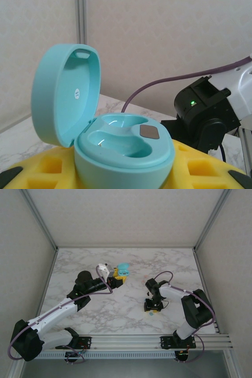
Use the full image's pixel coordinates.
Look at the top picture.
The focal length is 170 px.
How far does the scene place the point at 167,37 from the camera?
0.654m

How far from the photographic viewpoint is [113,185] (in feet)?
0.179

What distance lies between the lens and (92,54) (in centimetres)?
8.7

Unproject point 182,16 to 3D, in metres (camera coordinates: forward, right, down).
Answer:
(0.606, 0.196, -0.271)

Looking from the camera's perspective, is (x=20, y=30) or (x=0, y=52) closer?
(x=0, y=52)

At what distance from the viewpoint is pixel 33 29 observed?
0.582m

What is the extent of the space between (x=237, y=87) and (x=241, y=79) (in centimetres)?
1.4

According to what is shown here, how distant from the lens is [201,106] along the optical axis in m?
0.227

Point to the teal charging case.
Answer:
(123,152)

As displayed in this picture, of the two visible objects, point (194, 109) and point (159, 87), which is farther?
point (159, 87)

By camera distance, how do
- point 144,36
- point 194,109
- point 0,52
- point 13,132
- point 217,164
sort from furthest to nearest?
point 144,36 > point 13,132 > point 0,52 > point 194,109 > point 217,164

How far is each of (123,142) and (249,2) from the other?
2.115ft

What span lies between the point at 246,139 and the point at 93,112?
0.688 meters

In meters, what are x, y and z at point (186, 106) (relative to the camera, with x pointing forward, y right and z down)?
(0.250, 0.087, 0.018)

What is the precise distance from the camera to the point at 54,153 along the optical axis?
0.070 metres

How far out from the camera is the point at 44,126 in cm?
5.6

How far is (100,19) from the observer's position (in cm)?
74.5

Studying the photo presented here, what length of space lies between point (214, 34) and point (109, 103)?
0.471 metres
